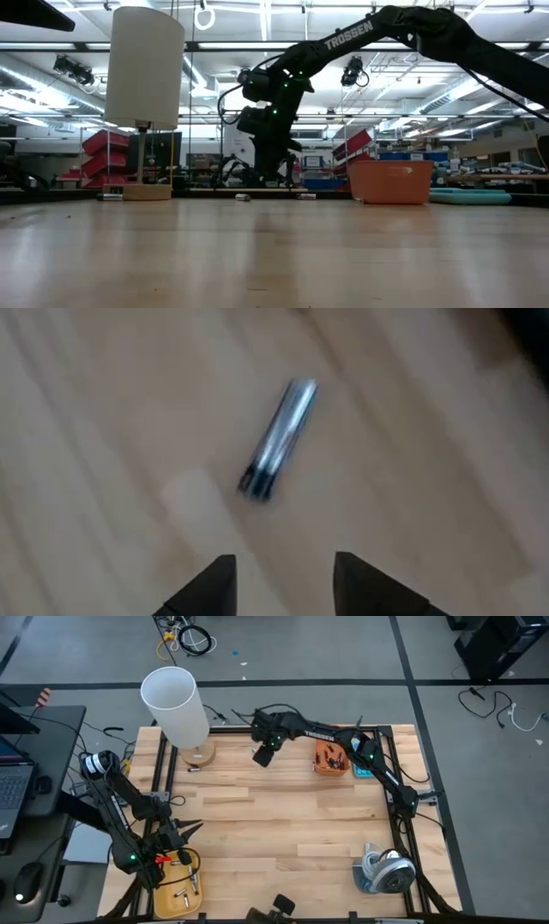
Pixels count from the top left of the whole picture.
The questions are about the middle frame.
Prompt: Where along the depth axis is the silvery battery at pixel [277, 438], counting from the camera (centimetres)? A rough figure will do. Digits only.
Response: 15

